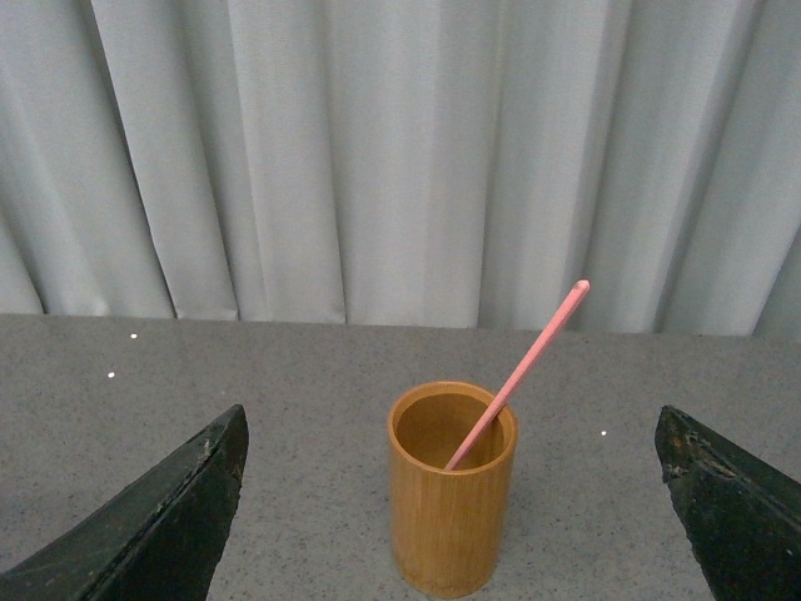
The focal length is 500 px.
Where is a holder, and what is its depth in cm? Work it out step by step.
Position in the image: (449, 500)
Edge pixels: (391, 489), (508, 489)
Apparent size = 508 - 391 = 117 px
Actual size ≈ 7.3 cm
Depth = focal length × actual size / apparent size = 500 × 7.3 / 117 = 31.2 cm
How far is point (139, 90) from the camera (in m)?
0.49
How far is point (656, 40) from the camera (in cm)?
49.4
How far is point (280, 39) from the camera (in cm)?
46.9
